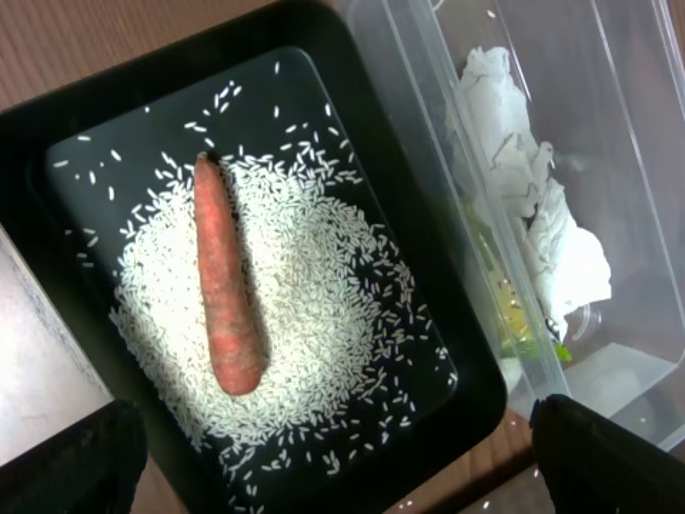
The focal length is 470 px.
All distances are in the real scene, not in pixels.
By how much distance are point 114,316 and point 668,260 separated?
1.075 feet

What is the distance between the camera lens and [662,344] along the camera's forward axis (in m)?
0.305

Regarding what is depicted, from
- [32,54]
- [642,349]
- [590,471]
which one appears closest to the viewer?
[590,471]

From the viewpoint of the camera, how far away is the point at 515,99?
28.5cm

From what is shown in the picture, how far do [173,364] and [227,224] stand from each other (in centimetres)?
8.5

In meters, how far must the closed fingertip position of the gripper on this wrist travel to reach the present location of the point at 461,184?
0.159

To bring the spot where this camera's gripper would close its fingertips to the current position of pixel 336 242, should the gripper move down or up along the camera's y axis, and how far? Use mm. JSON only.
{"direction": "up", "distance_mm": 43}

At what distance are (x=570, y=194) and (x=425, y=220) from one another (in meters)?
0.131

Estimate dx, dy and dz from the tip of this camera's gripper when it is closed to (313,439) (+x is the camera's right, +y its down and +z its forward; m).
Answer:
(-0.016, 0.079, 0.193)

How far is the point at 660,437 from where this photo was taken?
25.3cm

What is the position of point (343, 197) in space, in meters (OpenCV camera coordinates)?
(0.000, -0.036, 0.283)

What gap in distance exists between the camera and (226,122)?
0.850 feet

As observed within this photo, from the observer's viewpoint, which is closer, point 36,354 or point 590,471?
point 590,471

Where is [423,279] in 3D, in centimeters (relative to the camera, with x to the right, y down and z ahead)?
(5.2, 1.4, 30.2)

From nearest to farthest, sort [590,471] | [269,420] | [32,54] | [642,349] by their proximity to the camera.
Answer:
[590,471] → [32,54] → [269,420] → [642,349]

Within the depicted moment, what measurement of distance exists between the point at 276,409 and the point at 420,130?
0.590 ft

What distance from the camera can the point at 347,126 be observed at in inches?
10.94

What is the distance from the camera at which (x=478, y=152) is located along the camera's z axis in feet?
0.676

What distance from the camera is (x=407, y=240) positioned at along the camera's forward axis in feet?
0.957

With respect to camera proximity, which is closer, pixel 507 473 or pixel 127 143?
pixel 127 143

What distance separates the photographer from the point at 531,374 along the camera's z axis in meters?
0.248

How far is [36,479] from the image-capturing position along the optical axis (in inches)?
2.44

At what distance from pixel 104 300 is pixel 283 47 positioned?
17.2 centimetres

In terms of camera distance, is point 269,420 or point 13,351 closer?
point 13,351

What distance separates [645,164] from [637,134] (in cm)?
1.9

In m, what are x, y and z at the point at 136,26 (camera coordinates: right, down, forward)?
(-0.110, -0.123, 0.243)

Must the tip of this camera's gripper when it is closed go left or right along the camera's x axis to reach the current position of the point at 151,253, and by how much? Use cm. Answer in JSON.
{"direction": "left", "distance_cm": 10.2}
